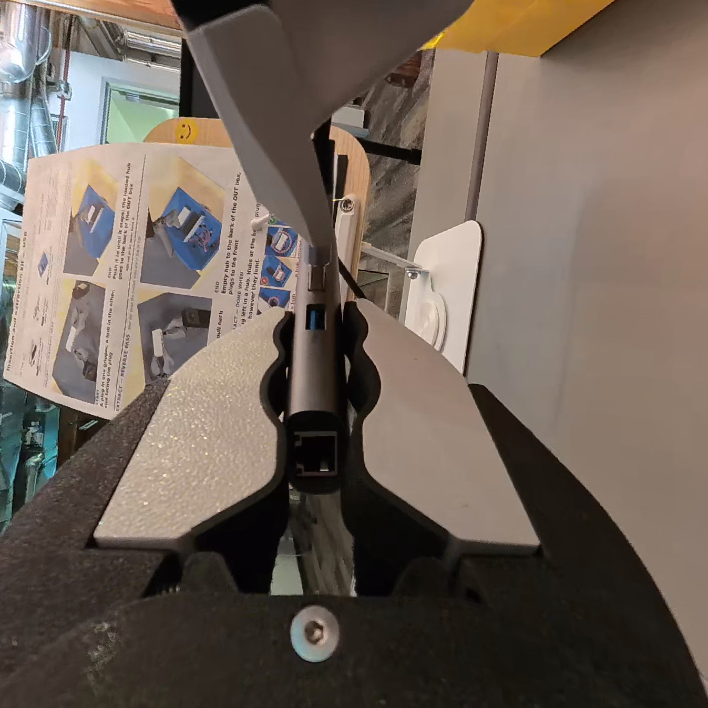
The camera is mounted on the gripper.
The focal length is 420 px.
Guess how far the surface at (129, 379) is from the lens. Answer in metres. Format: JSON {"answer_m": 0.411}
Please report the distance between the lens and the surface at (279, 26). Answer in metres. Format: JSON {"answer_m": 0.068}
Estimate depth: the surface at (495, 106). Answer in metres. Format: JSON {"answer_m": 0.419}
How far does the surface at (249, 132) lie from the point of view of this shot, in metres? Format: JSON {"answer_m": 0.079}
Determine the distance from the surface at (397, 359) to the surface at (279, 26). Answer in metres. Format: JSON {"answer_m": 0.070}
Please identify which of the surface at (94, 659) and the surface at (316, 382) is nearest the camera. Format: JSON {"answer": "surface at (94, 659)"}
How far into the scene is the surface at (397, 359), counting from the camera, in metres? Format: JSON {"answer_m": 0.103}
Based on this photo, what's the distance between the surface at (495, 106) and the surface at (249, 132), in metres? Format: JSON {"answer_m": 0.426}
